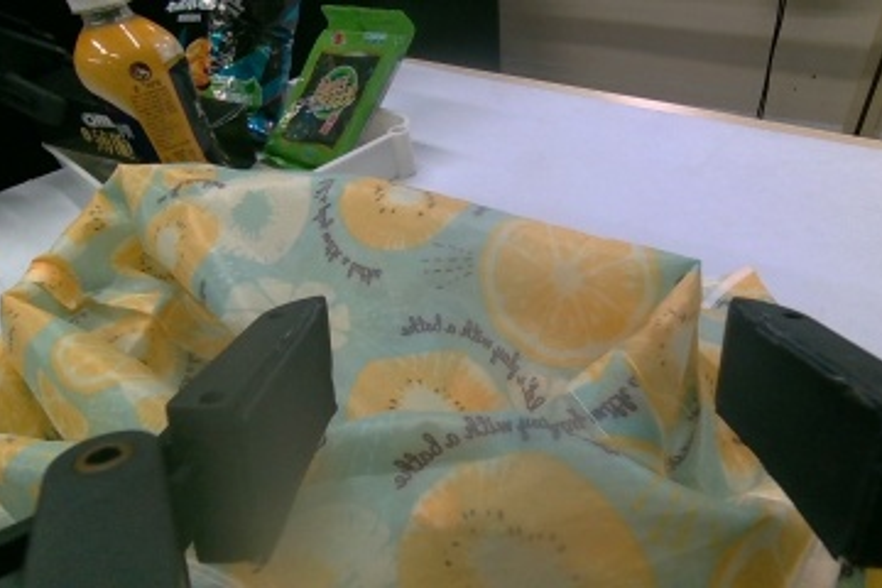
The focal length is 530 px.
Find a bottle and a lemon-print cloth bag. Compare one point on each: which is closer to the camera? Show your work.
Bottle: pixel (128, 55), depth: about 30.9 cm
Lemon-print cloth bag: pixel (532, 461), depth: about 10.7 cm
Depths: 10.7 < 30.9
Closer to the camera: lemon-print cloth bag
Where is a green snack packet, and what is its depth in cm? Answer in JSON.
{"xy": [334, 96], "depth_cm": 44.6}
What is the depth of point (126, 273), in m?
0.224
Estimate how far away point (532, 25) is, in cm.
162.2
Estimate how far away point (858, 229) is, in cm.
30.6
